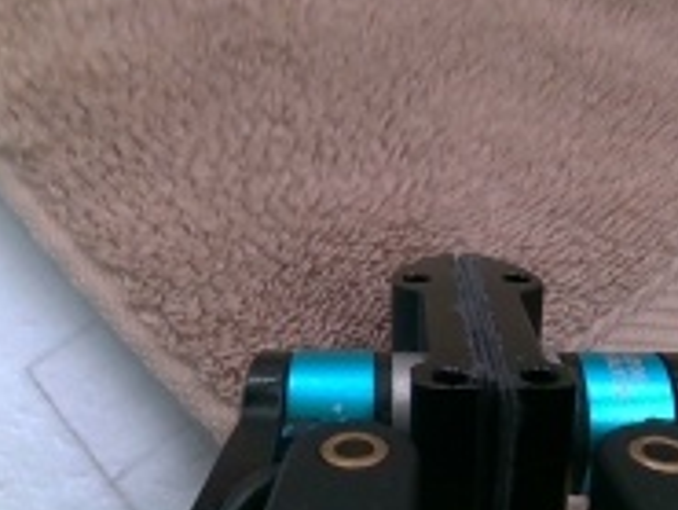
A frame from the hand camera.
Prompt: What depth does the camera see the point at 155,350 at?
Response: approximately 106 millimetres

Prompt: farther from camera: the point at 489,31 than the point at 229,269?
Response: yes

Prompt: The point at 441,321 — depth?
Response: approximately 89 millimetres

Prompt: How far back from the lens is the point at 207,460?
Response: approximately 111 millimetres

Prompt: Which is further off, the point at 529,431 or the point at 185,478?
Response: the point at 185,478

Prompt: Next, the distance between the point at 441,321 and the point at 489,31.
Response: approximately 98 millimetres

